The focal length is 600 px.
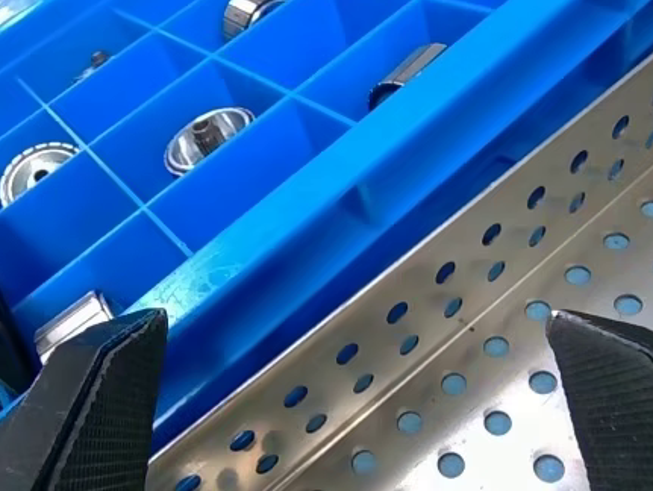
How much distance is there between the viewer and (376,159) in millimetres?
123

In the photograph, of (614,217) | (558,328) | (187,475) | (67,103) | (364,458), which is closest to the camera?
(558,328)

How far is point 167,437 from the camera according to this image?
0.123 metres

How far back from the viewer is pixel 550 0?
138 millimetres

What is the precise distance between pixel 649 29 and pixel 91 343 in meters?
0.165

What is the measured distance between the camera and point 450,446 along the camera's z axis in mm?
141

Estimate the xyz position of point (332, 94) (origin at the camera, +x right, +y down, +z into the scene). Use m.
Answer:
(0.002, -0.045, 0.181)

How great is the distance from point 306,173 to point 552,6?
66 mm

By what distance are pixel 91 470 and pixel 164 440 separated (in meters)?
0.062

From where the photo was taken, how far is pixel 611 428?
0.085 m

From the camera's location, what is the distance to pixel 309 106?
0.558 feet

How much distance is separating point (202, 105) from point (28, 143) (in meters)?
0.076

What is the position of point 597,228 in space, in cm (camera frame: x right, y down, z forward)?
(7.4, -0.5, 16.9)

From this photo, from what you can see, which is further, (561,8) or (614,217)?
(614,217)

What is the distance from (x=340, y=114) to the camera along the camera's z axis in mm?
183

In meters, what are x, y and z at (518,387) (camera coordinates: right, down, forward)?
(0.047, 0.035, 0.146)

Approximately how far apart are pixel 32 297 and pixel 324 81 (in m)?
0.103

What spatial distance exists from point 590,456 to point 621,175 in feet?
0.331

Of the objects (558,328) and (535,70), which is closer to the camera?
(558,328)

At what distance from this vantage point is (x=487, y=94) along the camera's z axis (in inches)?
5.55

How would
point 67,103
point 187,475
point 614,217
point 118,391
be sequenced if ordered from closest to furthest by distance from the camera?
point 118,391 → point 187,475 → point 614,217 → point 67,103

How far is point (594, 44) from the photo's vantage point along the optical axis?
151mm

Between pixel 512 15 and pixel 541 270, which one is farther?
pixel 541 270
